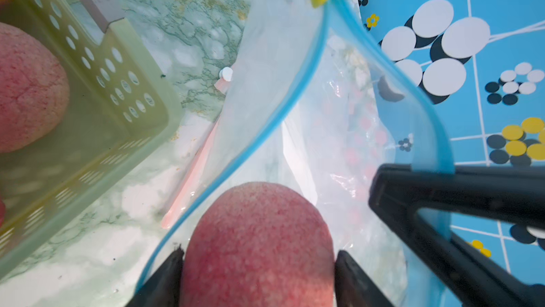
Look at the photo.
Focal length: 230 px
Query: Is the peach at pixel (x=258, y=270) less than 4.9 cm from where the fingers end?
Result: Yes.
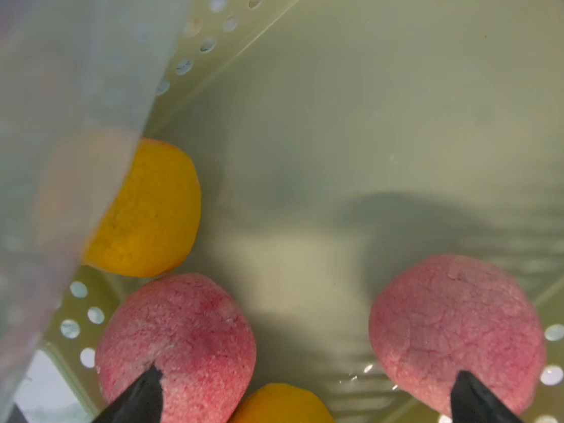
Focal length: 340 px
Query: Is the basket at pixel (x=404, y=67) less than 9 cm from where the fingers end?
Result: No.
